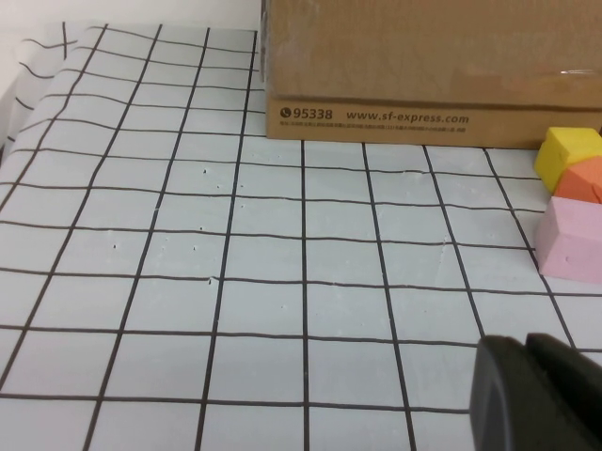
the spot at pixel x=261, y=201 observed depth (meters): 0.401
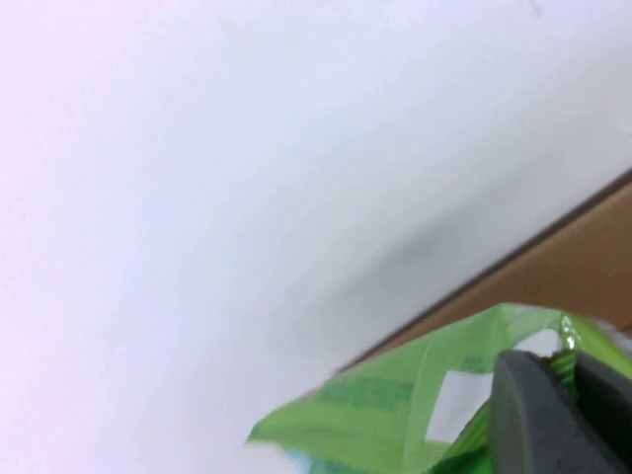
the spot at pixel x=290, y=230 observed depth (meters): 0.290
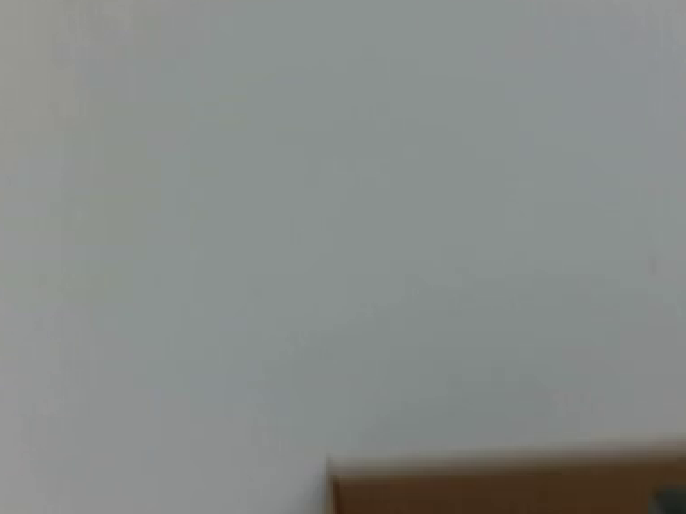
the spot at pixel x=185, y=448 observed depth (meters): 0.657
